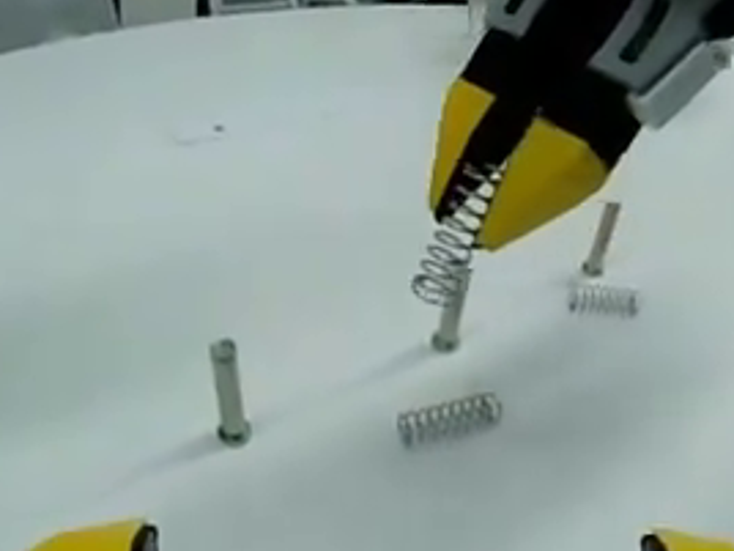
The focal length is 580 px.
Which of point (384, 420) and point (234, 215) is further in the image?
point (234, 215)

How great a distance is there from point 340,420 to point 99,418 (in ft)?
0.41

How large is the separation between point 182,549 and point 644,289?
35.4cm

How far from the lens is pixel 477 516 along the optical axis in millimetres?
241

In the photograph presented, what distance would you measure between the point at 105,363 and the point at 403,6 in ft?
4.13

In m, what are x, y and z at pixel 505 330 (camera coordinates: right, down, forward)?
(0.085, 0.034, 0.348)

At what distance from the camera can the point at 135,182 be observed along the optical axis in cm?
47.2

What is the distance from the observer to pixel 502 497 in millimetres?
250

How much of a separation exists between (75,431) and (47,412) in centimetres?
2.3

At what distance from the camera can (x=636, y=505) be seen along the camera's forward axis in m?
0.24

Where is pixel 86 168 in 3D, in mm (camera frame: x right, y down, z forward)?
(-262, -98, 490)

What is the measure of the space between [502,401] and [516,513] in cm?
7.2

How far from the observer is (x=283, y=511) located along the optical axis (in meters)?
0.24

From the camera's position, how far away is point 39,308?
330 mm

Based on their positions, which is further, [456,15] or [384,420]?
[456,15]

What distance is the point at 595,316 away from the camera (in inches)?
14.46

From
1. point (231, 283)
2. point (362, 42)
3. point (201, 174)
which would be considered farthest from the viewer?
point (362, 42)

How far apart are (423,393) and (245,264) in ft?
0.51

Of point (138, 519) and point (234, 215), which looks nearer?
point (138, 519)

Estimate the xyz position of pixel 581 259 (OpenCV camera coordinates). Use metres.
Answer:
(0.165, -0.013, 0.425)

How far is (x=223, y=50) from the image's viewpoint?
842mm

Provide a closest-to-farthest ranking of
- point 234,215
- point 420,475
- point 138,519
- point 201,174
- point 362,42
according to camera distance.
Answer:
point 138,519
point 420,475
point 234,215
point 201,174
point 362,42

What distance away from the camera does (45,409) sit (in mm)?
267
